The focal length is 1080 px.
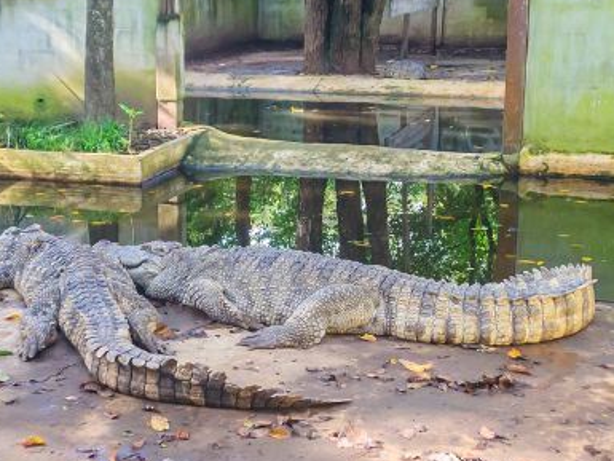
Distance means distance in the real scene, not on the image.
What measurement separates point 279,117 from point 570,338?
9090 millimetres

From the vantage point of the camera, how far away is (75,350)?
575 centimetres

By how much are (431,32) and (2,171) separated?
11.5m

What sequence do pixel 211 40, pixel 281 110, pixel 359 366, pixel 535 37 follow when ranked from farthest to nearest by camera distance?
1. pixel 211 40
2. pixel 281 110
3. pixel 535 37
4. pixel 359 366

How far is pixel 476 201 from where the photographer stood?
403 inches

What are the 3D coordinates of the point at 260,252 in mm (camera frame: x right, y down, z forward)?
(-283, 135, 6537)

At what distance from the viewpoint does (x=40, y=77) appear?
42.7 feet

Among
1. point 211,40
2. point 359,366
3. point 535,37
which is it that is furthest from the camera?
point 211,40

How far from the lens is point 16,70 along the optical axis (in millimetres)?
13074

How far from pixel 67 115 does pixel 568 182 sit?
5.84m

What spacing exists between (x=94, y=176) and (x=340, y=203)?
8.32 ft

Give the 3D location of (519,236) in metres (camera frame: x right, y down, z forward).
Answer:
(1.70, 0.06, 9.09)

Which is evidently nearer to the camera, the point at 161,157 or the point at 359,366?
the point at 359,366

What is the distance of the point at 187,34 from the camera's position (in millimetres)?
18218

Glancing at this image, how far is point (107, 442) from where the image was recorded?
4613 millimetres

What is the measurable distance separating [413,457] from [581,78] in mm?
7054

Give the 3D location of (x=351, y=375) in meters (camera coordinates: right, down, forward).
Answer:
(0.22, 0.73, 5.49)

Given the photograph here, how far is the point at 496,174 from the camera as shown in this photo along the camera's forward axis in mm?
11031

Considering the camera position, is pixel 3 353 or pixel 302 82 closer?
pixel 3 353

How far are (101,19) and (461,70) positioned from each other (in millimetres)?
7721

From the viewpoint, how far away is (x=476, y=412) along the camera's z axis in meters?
5.07

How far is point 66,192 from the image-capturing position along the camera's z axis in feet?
34.9
